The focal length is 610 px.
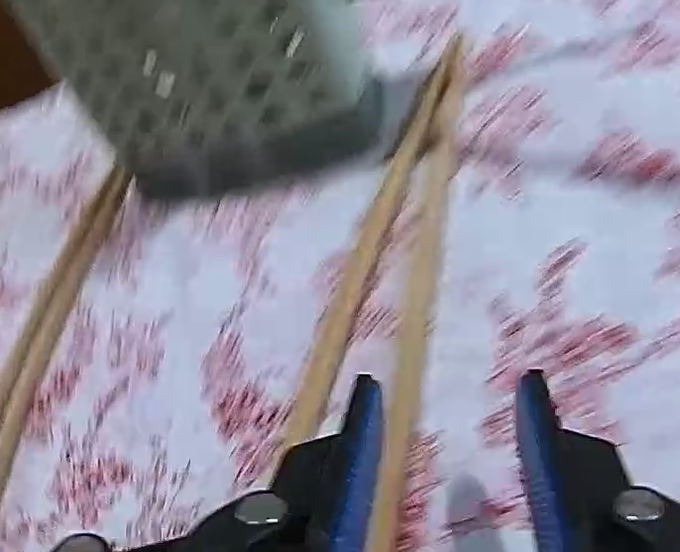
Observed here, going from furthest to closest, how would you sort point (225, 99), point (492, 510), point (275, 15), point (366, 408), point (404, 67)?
1. point (404, 67)
2. point (225, 99)
3. point (275, 15)
4. point (492, 510)
5. point (366, 408)

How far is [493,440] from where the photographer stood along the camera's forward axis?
158 mm

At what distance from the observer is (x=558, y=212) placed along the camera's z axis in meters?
0.197

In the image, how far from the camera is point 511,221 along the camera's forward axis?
0.664 ft

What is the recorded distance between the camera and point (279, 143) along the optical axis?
24.7 cm

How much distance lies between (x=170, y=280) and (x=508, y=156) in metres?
0.144

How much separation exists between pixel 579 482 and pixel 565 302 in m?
0.099

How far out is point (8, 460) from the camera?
218 mm

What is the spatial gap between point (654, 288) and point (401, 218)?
0.306 ft

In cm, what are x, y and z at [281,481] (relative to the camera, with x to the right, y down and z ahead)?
(-1.0, 3.3, 9.6)

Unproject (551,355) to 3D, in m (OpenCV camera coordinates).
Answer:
(0.060, 0.023, 0.167)

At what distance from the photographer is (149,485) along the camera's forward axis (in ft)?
0.619

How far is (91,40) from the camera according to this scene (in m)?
0.212

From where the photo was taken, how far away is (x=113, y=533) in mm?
182

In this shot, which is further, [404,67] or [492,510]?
[404,67]

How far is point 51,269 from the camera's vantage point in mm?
284

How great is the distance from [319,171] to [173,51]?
0.080m

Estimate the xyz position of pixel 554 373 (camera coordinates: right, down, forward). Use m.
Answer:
(0.059, 0.028, 0.163)

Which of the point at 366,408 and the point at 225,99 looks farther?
the point at 225,99

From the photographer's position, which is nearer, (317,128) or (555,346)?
(555,346)

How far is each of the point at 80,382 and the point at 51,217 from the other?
0.423 ft

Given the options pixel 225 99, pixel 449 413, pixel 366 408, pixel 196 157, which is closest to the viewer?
pixel 366 408

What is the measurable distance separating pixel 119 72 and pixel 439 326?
0.158m
